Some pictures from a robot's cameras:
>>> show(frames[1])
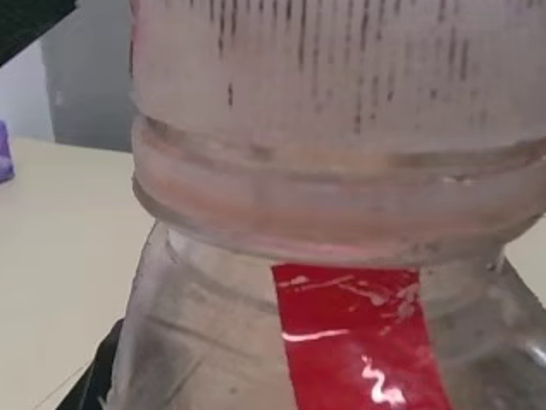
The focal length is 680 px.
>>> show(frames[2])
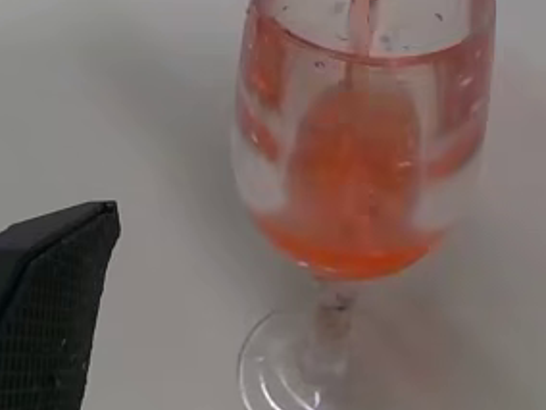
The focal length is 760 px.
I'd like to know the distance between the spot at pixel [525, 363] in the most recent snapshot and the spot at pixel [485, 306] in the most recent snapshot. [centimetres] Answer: 2.9 centimeters
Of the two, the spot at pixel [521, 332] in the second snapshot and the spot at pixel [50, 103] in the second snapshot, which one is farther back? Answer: the spot at pixel [50, 103] in the second snapshot
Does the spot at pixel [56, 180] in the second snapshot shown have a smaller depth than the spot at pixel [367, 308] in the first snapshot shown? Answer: no
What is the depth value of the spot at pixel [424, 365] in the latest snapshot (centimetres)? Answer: 30.6 centimeters
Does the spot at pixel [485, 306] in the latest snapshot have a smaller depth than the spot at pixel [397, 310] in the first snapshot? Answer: no
